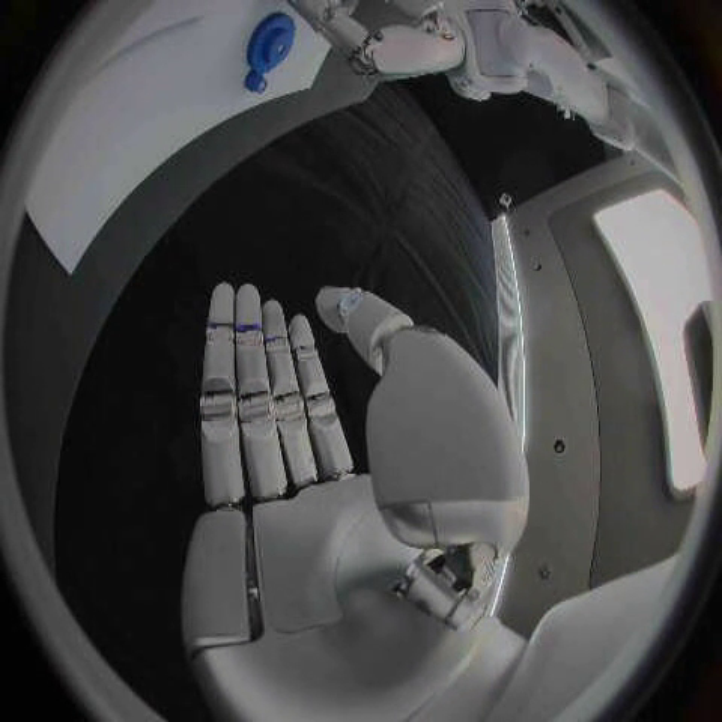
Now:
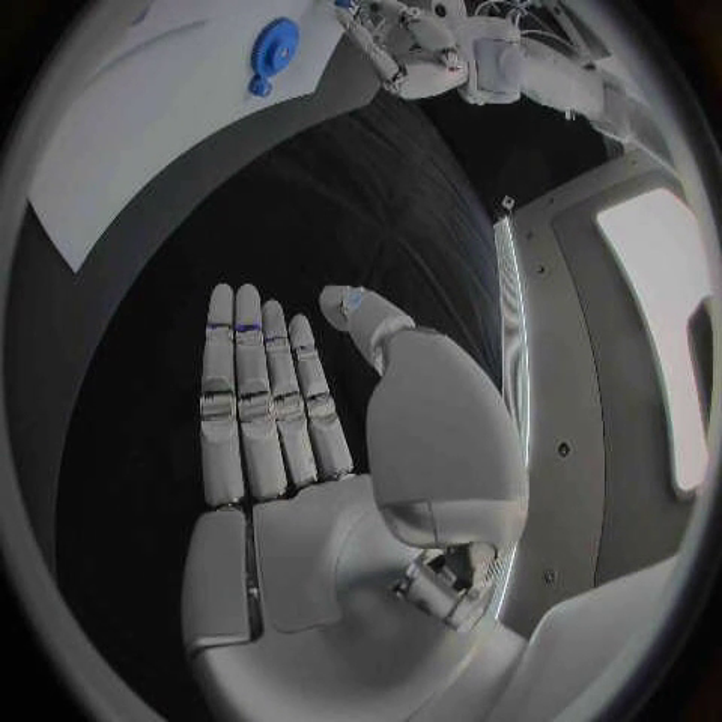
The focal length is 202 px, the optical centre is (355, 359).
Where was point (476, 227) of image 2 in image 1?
[473, 225]
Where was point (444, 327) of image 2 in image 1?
[443, 326]
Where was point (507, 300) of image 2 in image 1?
[504, 297]
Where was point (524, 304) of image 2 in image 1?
[521, 302]
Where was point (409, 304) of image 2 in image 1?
[408, 303]
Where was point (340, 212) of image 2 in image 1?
[338, 210]
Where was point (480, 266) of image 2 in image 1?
[478, 264]
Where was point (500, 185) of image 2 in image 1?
[498, 183]
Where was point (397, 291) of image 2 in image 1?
[395, 288]
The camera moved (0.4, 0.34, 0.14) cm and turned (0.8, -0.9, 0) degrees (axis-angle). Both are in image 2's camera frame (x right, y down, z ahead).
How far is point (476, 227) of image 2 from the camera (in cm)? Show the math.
Match in image 1: (473, 225)
Lens distortion: too large to triangulate
Depth by eye ≈ 175.8 cm
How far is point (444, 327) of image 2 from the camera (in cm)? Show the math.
Match in image 1: (443, 326)
Lens distortion: small
Corrected for the turn = (443, 326) rotated by (-0.8, 0.9, 0) degrees = (447, 329)
Shift in x = 447 − 444 = 3 px, too small to triangulate
Depth by eye ≈ 104.4 cm
